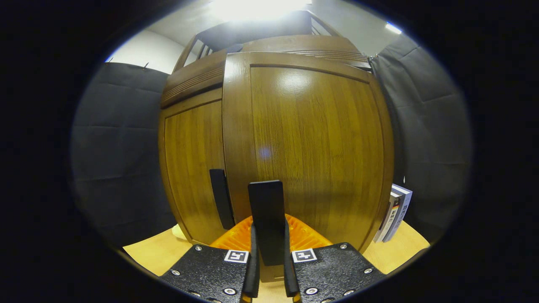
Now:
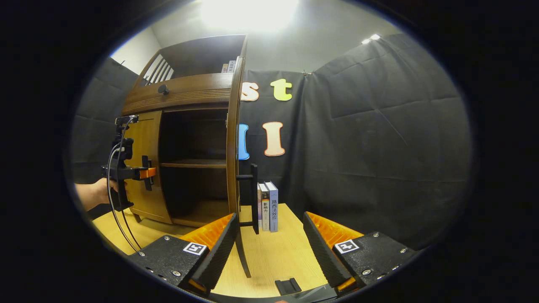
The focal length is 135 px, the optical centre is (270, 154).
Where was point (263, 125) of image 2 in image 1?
hidden
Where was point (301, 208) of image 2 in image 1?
hidden
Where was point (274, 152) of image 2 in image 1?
hidden
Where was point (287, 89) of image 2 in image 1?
hidden
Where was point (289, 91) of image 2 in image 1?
hidden
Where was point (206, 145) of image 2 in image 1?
hidden
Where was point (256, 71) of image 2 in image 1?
hidden
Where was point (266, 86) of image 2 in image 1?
hidden
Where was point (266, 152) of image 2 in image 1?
hidden
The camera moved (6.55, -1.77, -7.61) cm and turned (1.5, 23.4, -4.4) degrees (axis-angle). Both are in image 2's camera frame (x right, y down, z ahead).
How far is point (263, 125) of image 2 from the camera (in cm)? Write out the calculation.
In image 1: hidden, so can't triangulate
Depth ≈ 118.0 cm
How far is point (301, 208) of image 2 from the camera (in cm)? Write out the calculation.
In image 1: hidden, so can't triangulate
Depth ≈ 103.1 cm
